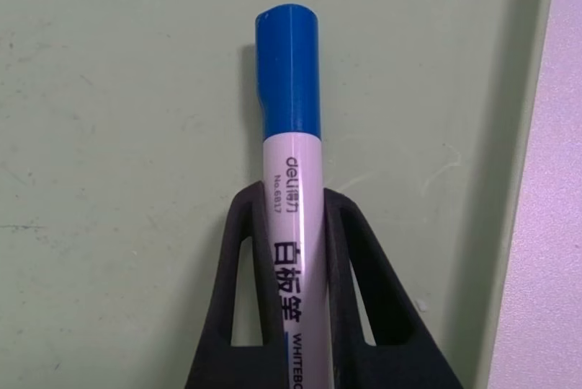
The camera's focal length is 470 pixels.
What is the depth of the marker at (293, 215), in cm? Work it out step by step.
True span ≈ 1.2 cm
Edges: (267, 216), (322, 214)
Span in pixels = √((322 − 267)² + (216 − 214)²) = 55 px
Depth = focal length × true span ÷ span in pixels = 470 × 1.2 ÷ 55 = 10.3 cm
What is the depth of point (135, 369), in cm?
11.1
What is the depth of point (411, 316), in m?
0.082
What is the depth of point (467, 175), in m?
0.120
